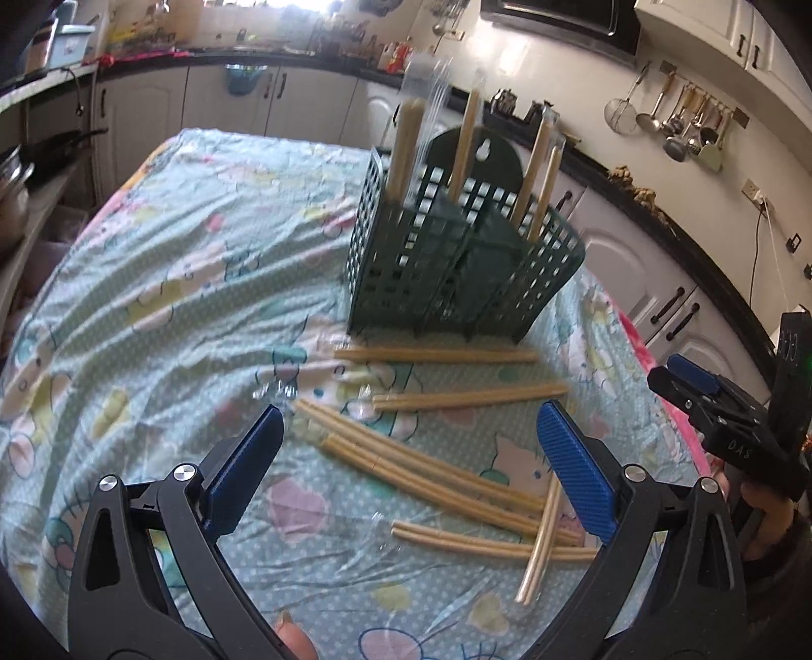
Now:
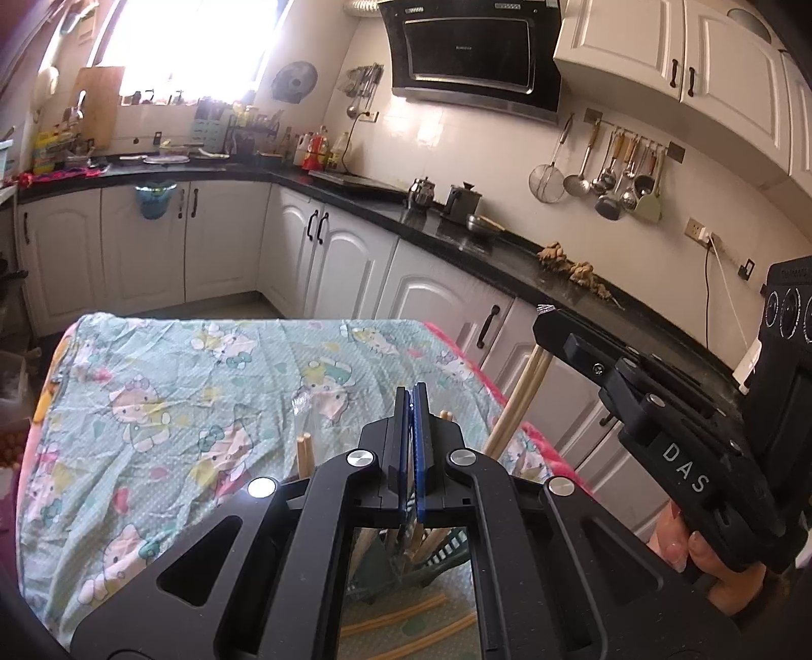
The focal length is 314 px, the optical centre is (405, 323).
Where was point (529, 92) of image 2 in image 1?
[611, 34]
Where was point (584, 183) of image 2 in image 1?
[655, 122]
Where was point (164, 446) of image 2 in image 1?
[271, 196]
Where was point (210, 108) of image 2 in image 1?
[296, 11]
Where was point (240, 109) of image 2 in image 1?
[326, 15]
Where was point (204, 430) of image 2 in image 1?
[314, 192]
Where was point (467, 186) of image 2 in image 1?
[547, 104]
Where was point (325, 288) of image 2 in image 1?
hidden
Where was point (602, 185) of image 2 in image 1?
[671, 127]
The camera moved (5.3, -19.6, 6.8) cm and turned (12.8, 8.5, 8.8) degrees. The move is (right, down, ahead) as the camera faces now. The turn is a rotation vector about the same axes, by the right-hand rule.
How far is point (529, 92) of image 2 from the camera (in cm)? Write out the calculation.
Match in image 1: (611, 34)
Lens distortion: too large to triangulate
Depth by eye ~ 91.4 cm
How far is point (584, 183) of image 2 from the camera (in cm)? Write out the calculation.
Match in image 1: (655, 122)
Lens distortion: too large to triangulate
Depth by eye ~ 97.8 cm
